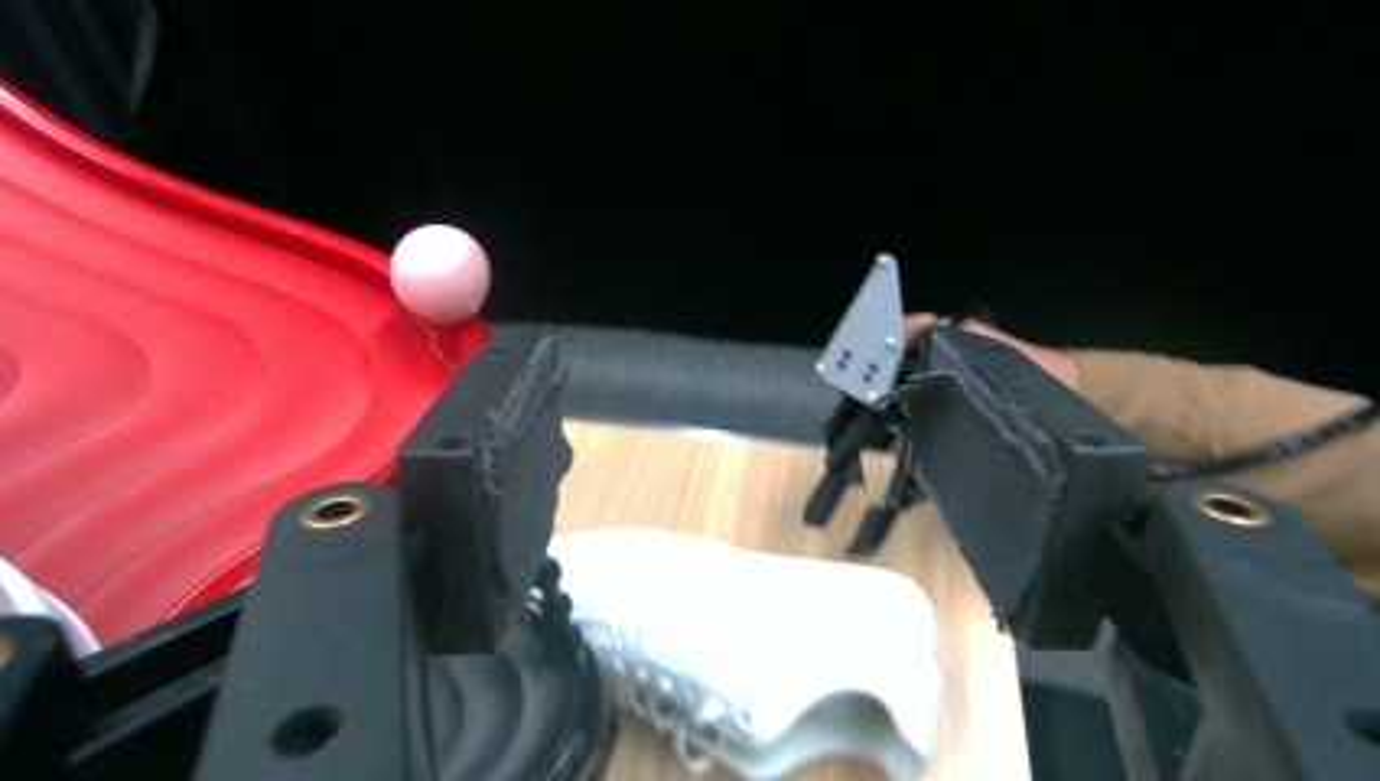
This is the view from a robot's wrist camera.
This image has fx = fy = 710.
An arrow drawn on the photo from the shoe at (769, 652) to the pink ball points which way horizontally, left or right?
Left.
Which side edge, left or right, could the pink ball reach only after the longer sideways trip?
Right.
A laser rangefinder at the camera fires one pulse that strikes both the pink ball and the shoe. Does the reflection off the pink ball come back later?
No.
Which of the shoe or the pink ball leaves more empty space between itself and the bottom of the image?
The pink ball.
